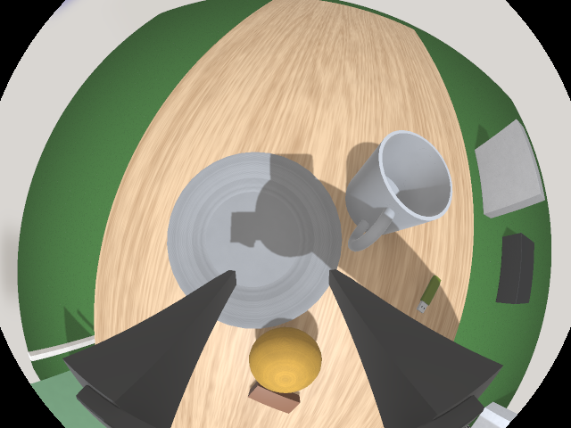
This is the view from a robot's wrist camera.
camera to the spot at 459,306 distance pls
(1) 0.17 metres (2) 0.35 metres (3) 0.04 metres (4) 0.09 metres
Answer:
1
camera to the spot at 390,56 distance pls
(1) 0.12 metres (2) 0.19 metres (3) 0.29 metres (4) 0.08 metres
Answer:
3
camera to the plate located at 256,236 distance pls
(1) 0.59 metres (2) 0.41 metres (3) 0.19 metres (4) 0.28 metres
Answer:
3
